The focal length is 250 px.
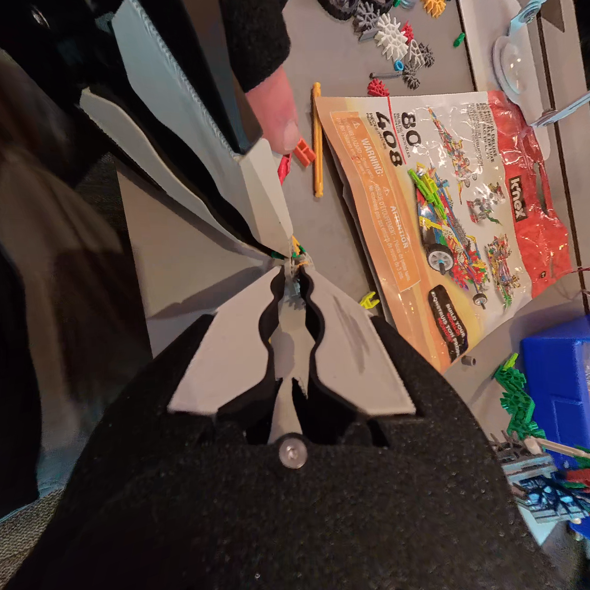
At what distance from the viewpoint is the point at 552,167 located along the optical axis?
369mm

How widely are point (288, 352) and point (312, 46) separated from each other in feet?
0.769

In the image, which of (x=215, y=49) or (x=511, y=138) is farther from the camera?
(x=511, y=138)

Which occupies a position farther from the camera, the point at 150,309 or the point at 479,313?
the point at 479,313

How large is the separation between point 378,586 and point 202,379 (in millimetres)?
55

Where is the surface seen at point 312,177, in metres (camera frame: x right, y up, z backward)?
(0.013, 0.087, -0.184)

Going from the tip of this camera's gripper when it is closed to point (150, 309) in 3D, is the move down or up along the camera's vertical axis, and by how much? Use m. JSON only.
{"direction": "down", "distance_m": 0.023}

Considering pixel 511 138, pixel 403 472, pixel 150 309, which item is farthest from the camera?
pixel 511 138

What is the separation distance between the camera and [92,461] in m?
0.053

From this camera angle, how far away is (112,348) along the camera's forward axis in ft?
0.679

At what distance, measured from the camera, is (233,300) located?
10.4cm

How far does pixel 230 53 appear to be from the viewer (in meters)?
0.074

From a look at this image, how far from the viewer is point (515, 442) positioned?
0.175 m

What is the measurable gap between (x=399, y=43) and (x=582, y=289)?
1.459 ft

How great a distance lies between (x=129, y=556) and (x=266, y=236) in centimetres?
10.8

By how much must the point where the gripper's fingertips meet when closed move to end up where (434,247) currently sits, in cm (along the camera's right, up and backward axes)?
(12.9, 3.0, -7.9)

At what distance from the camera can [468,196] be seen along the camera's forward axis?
0.872ft

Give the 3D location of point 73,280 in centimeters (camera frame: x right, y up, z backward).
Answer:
(-17.6, 1.2, -19.8)

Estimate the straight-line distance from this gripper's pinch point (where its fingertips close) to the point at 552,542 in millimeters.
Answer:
2813

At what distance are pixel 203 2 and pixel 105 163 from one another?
0.659 meters

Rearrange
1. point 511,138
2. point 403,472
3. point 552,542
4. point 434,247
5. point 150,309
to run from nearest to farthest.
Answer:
point 403,472 < point 150,309 < point 434,247 < point 511,138 < point 552,542

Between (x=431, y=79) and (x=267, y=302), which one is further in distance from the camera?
(x=431, y=79)

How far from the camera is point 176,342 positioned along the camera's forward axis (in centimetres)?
8.4

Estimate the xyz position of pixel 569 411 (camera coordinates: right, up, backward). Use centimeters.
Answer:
(27.8, -11.8, -25.1)

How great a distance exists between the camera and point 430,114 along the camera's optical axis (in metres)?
0.244

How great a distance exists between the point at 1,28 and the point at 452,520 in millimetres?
175

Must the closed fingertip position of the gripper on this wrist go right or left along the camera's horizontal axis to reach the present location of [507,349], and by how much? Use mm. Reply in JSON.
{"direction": "right", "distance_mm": 242}
